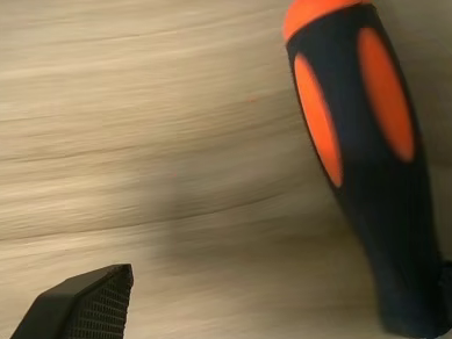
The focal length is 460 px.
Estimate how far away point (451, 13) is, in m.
0.113
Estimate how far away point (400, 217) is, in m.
0.099
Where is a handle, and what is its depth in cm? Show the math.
Pixel: (352, 95)
Opposite edges: (327, 176), (420, 146)
Size in the image = √((420 − 327)² + (176 − 146)²) = 98 px
Physical size ≈ 2.1 cm
Depth = focal length × physical size ÷ size in the image = 460 × 2.1 ÷ 98 = 9.9 cm
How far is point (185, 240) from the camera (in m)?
0.121
